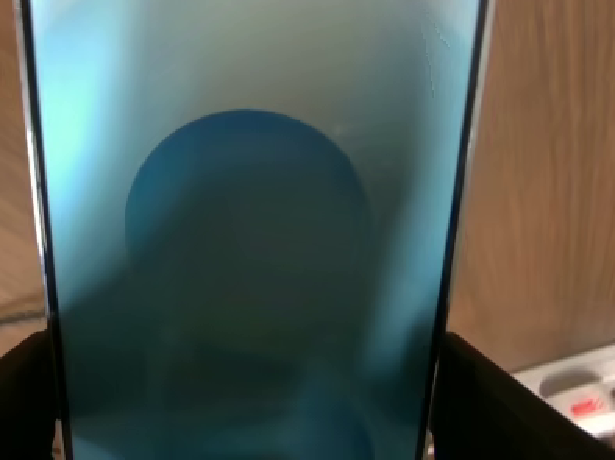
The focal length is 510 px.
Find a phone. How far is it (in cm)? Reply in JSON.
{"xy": [255, 56], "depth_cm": 6.8}
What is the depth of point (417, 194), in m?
0.075
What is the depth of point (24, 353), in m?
0.081
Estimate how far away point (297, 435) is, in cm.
9.1
